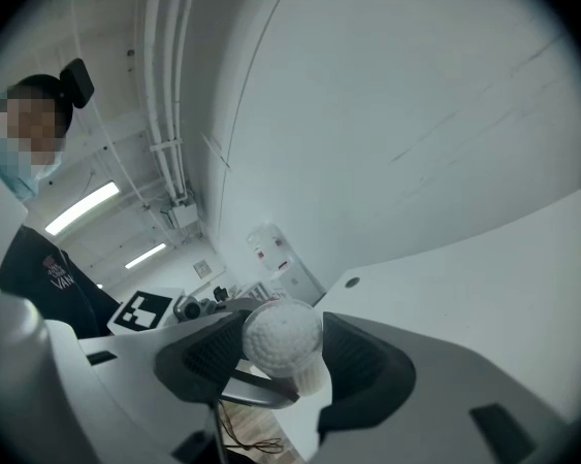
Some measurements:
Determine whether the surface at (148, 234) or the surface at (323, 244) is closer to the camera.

The surface at (323, 244)

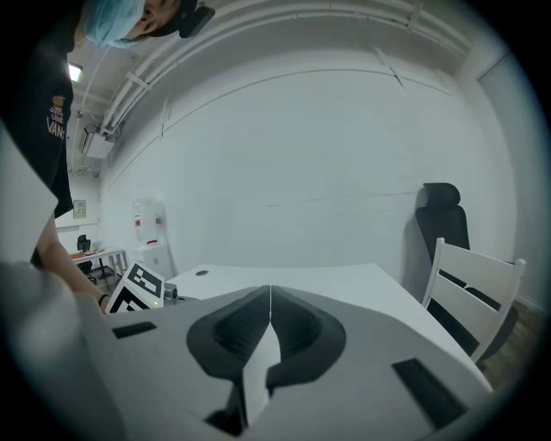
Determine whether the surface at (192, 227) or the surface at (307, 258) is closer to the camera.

The surface at (307, 258)

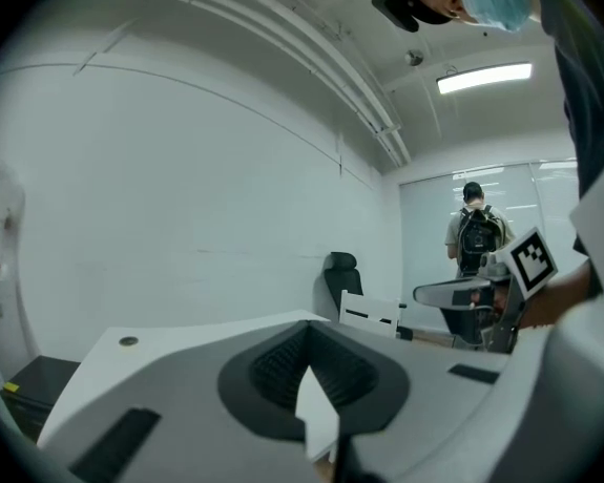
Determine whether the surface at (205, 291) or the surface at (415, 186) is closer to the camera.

The surface at (205, 291)

